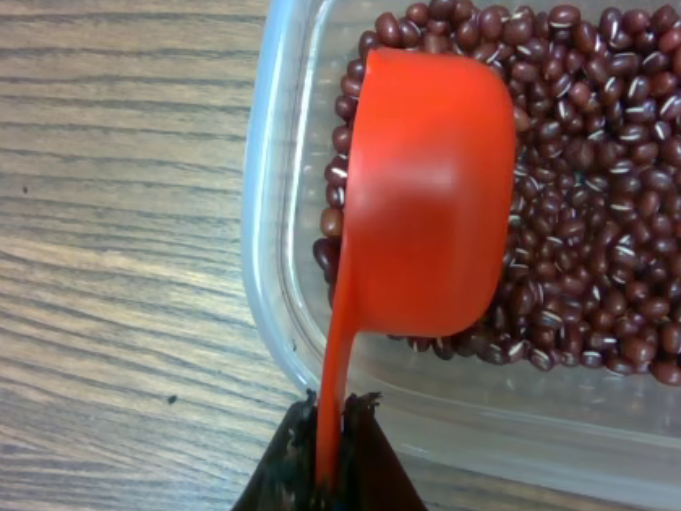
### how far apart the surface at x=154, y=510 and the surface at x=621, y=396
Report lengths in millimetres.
157 mm

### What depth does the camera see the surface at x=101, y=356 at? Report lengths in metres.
0.180 m

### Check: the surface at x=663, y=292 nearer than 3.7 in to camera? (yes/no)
No

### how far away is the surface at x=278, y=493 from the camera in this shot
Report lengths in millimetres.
63 mm

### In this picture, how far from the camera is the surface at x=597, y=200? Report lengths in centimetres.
13.4 cm

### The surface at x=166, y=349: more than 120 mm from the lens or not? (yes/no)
Yes

